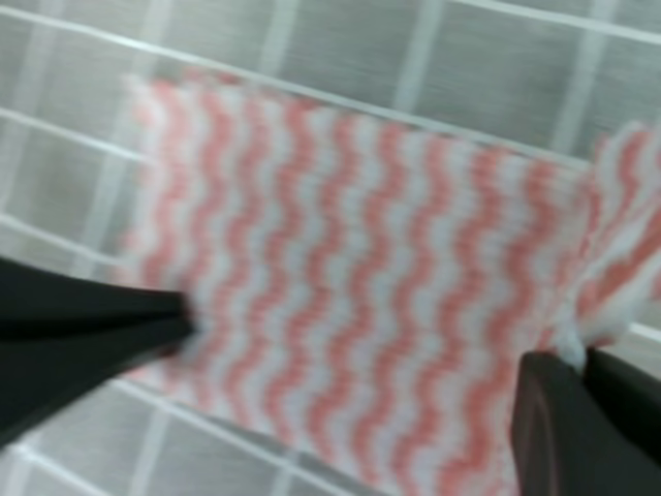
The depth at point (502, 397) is 17.0 cm.
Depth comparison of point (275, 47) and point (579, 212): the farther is point (275, 47).
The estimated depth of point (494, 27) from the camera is 18.4 cm.
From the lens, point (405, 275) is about 18.0 cm away.
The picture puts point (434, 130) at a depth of 18.7 cm.
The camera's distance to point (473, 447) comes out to 17.1 cm.
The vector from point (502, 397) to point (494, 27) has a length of 10.6 cm.
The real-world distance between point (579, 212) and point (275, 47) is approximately 10.6 cm.
